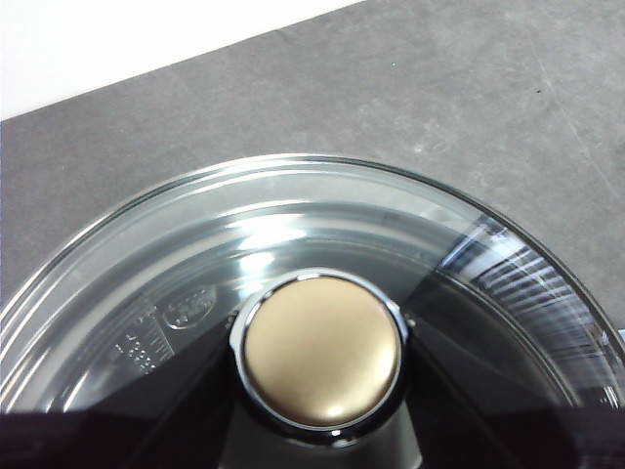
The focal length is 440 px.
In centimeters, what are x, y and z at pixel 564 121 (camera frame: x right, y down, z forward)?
(26.5, -12.3, 48.2)

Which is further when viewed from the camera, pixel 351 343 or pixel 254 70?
pixel 254 70

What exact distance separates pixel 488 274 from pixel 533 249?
0.074 feet

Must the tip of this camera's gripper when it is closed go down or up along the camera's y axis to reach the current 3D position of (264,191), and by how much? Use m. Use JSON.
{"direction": "up", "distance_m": 0.046}

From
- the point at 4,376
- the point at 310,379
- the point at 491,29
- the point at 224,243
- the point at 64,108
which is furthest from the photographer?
the point at 491,29

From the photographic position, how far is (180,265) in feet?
0.59

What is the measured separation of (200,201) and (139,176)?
259mm

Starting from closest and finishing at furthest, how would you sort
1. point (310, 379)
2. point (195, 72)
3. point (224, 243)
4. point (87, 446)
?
point (87, 446)
point (310, 379)
point (224, 243)
point (195, 72)

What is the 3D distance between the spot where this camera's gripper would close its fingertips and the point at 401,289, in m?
0.06

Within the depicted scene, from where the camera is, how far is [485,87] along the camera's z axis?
517 millimetres

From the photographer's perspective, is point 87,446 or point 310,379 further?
point 310,379

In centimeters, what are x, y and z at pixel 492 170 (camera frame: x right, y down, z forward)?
(16.8, -6.3, 43.4)

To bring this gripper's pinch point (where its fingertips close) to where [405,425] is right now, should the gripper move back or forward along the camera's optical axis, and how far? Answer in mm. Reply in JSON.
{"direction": "back", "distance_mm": 17}

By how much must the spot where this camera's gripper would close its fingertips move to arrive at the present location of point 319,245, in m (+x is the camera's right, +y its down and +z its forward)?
(0.000, -0.022, 0.056)

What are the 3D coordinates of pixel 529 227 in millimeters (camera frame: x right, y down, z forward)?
(184, -7, 391)

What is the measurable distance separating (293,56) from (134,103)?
0.644 feet

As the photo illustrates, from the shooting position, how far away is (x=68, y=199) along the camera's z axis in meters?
0.40

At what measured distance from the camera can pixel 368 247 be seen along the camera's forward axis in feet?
0.61

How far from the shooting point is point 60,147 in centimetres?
43.8

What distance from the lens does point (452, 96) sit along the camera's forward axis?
0.51 meters

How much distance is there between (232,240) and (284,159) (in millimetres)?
44

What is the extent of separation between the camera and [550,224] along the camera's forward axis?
39.4 centimetres

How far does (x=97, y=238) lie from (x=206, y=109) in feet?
1.10

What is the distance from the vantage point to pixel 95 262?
171mm

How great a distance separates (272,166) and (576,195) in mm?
339

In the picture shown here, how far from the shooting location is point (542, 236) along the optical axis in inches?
15.17

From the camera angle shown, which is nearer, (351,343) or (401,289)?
(351,343)
